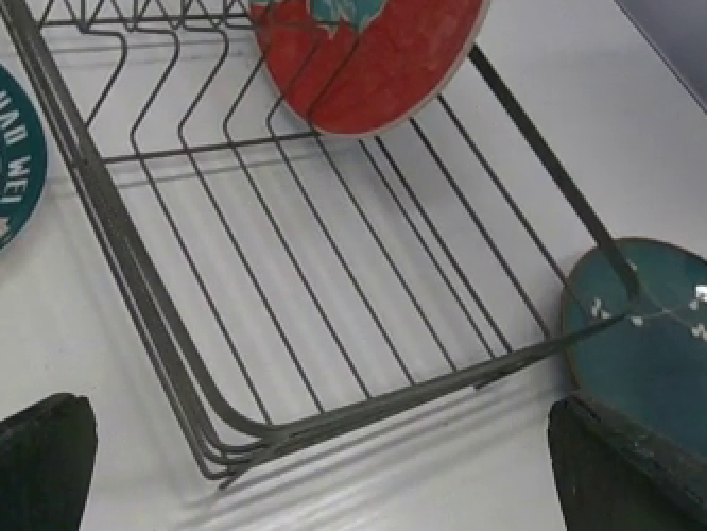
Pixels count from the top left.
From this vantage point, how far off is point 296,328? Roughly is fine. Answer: Roughly 0.47 m from the viewpoint.
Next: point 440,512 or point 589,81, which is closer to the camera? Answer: That would be point 440,512.
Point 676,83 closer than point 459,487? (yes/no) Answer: No.
